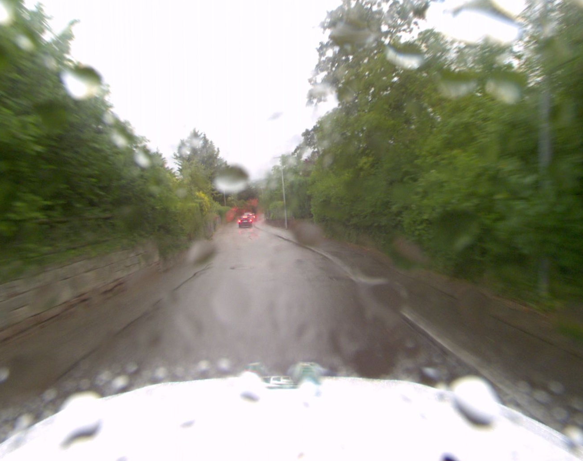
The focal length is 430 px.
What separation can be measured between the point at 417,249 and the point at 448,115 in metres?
3.09

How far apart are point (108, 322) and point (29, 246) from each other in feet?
5.07

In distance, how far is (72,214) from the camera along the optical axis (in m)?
7.25

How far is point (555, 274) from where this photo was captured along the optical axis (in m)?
5.35

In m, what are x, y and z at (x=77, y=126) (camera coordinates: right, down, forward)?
(-3.43, -1.64, 6.70)

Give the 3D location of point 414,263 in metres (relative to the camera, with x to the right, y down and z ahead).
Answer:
(2.91, 0.76, 10.44)

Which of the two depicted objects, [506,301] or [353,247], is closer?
[506,301]

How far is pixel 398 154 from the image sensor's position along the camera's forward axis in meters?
11.0

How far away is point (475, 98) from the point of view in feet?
27.8

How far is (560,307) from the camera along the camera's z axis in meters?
5.38

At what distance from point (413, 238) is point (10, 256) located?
769 cm

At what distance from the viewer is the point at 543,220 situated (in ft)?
15.7

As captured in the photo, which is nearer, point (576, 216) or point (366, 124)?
point (576, 216)

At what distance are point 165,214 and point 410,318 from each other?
864 cm

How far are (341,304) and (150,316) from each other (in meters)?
3.04

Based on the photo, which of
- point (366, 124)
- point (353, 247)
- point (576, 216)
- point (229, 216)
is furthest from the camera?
point (229, 216)

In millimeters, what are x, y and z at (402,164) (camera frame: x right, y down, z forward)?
(2776, -1651, 10909)

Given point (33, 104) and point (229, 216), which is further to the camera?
point (229, 216)

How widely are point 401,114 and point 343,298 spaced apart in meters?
7.67

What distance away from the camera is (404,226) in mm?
10206

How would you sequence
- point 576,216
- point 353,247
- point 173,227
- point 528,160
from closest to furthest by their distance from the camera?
point 576,216
point 528,160
point 173,227
point 353,247

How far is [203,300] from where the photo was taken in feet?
25.8

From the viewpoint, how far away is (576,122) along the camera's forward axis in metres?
4.78
